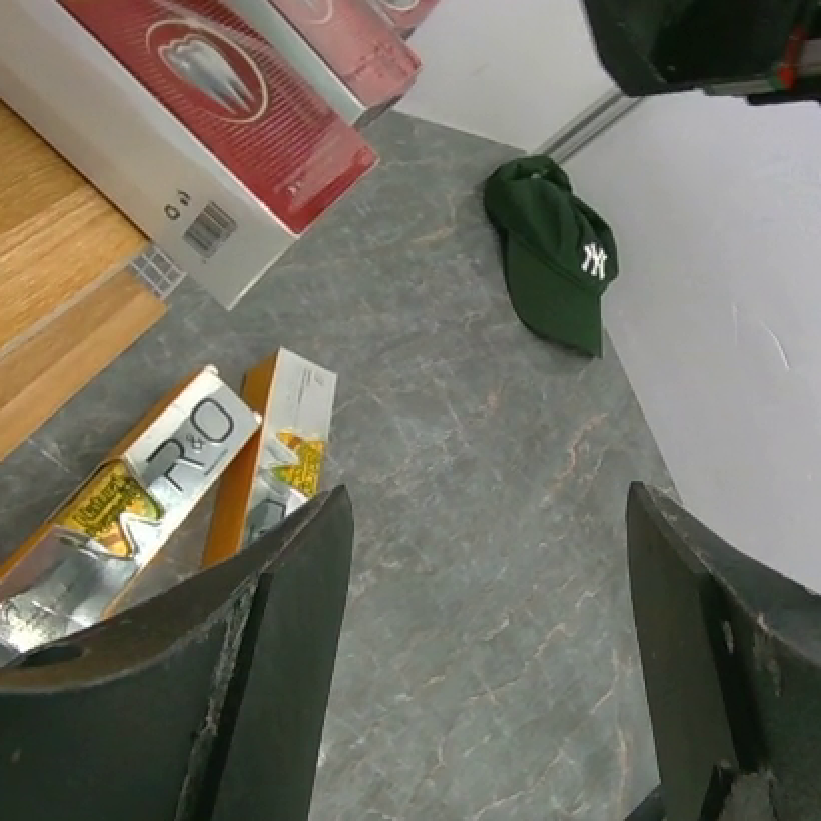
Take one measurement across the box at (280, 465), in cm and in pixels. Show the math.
True span ≈ 5.0 cm
Endpoints: (239, 456), (318, 475)
Span in the image = sqrt((318 - 239)^2 + (475 - 456)^2) = 81 px
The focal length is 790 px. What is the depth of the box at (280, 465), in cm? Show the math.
Distance = focal length * true span / span in the image = 790 * 5.0 / 81 = 48.8 cm
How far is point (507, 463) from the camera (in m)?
0.709
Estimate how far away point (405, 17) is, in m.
0.299
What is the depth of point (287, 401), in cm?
50.5
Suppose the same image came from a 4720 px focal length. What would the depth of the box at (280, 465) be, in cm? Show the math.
Distance = focal length * true span / span in the image = 4720 * 5.0 / 81 = 291.4 cm
